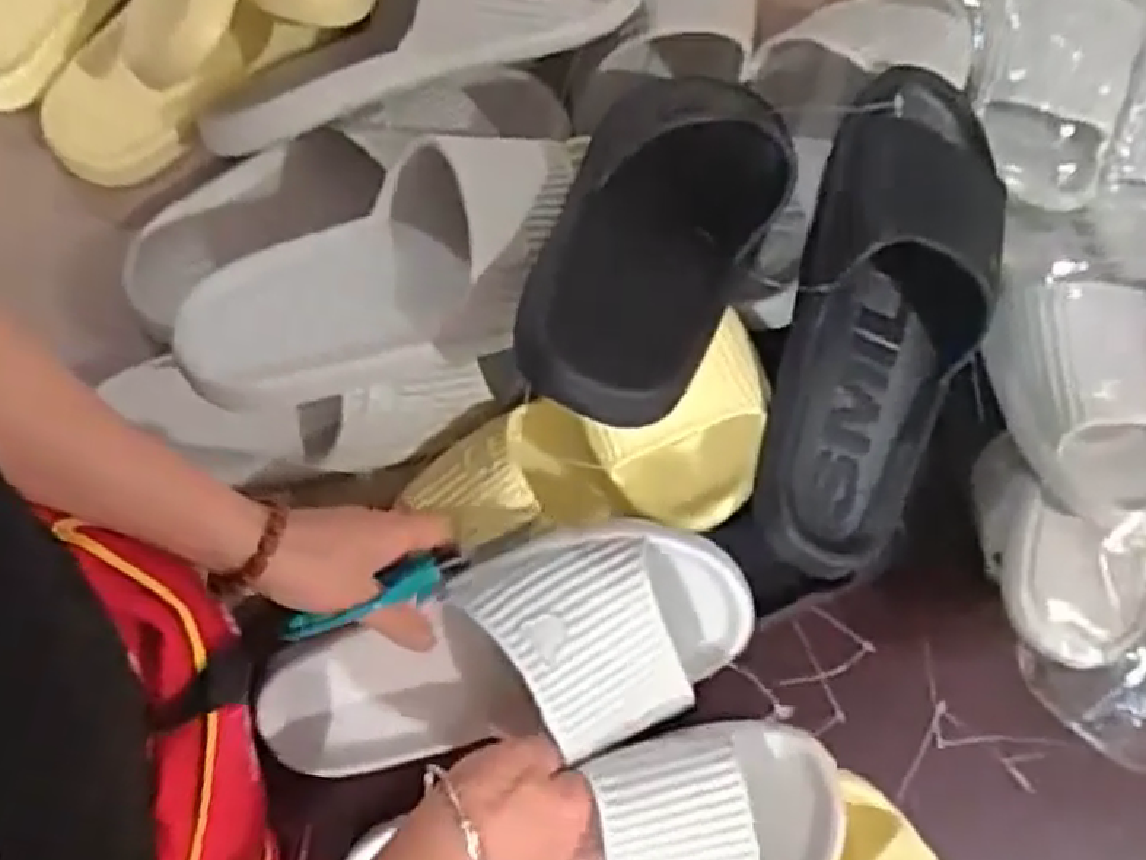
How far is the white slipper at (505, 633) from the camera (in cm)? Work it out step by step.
Opposite edges: (286, 768), (737, 564)
Real size across the view ≈ 25.8 cm
Size in the image = √((737 − 286)² + (768 − 564)²) = 495 px
Focal length ≈ 1030 px
Depth = focal length × real size ÷ size in the image = 1030 × 25.8 ÷ 495 = 53.7 cm
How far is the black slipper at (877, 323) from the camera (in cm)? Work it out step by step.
Opposite edges: (935, 73), (829, 580)
Real size across the view ≈ 27.6 cm
Size in the image = √((935 − 829)² + (580 − 73)²) = 518 px
Depth = focal length × real size ÷ size in the image = 1030 × 27.6 ÷ 518 = 54.9 cm
